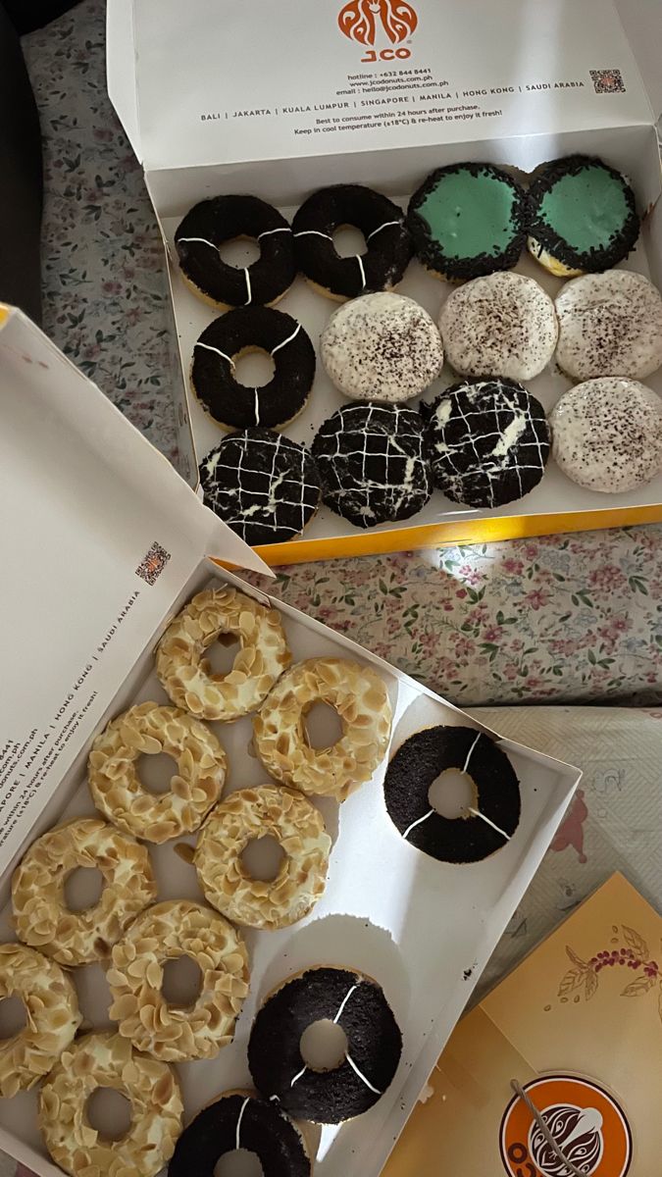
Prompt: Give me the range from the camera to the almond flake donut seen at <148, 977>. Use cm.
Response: 65.4 cm.

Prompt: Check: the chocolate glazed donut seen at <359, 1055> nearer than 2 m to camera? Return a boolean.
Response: True

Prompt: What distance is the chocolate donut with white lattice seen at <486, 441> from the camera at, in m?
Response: 0.762 m.

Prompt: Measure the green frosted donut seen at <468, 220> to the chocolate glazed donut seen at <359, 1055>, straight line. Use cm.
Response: 51.6 cm.

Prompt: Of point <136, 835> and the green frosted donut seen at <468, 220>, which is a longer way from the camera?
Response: The green frosted donut seen at <468, 220>.

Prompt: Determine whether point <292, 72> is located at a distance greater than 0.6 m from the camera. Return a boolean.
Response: True

